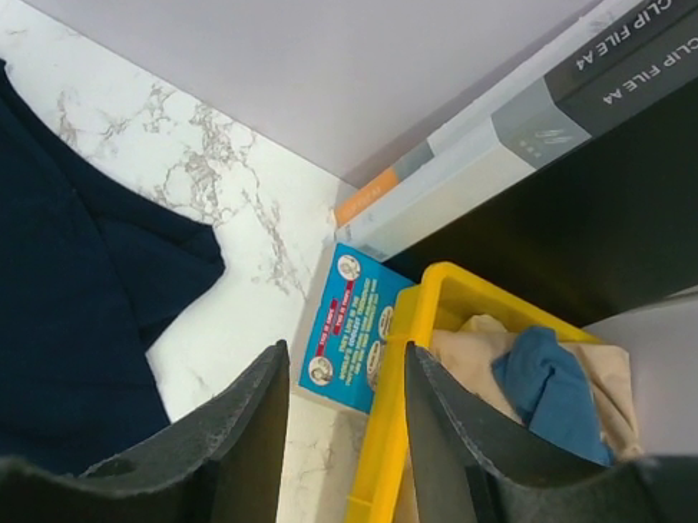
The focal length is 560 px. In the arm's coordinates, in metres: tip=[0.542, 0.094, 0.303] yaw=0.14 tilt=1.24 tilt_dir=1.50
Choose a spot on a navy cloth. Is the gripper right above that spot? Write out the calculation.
Navy cloth: pixel (42, 277)
Spot straight below the gripper: (129, 422)
Error right in the image: about -0.066 m
Error up in the image: about 0.086 m
Image right, in the arm's axes = (cos(yaw), sin(yaw)) = (cos(0.14), sin(0.14)) = (0.990, 0.140)
Image up, in the arm's axes = (-sin(yaw), cos(yaw)) = (-0.140, 0.990)
Move = error right * image right + error up * image up = -0.066 * (0.990, 0.140) + 0.086 * (-0.140, 0.990) = (-0.077, 0.076) m
Target = tip + move = (0.542, 0.094) + (-0.077, 0.076) = (0.465, 0.170) m
Length of the move = sqrt((-0.077)^2 + 0.076^2) = 0.108 m
Lined up (within 0.02 m)? 0.108 >= 0.02, so no
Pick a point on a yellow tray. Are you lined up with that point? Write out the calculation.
Yellow tray: pixel (449, 295)
Spot straight below the gripper: (129, 422)
Error right in the image: about 0.218 m
Error up in the image: about 0.101 m
Image right, in the arm's axes = (cos(yaw), sin(yaw)) = (cos(0.14), sin(0.14)) = (0.990, 0.140)
Image up, in the arm's axes = (-sin(yaw), cos(yaw)) = (-0.140, 0.990)
Move = error right * image right + error up * image up = 0.218 * (0.990, 0.140) + 0.101 * (-0.140, 0.990) = (0.202, 0.131) m
Target = tip + move = (0.542, 0.094) + (0.202, 0.131) = (0.744, 0.225) m
Length of the move = sqrt(0.202^2 + 0.131^2) = 0.241 m
Lined up (within 0.02 m)? 0.241 >= 0.02, so no
